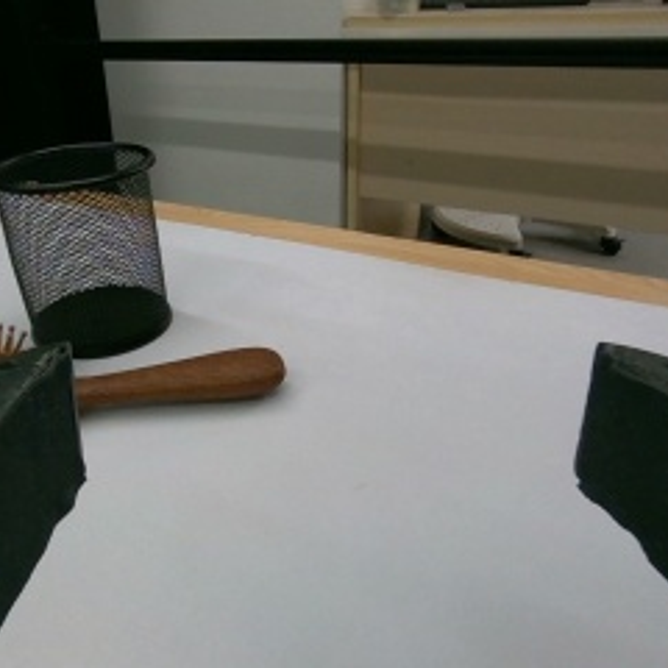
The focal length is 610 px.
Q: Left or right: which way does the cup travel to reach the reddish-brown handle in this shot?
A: Right.
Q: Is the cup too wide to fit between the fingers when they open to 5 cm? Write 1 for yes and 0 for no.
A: 1
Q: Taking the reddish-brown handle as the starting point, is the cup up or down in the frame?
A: Up.
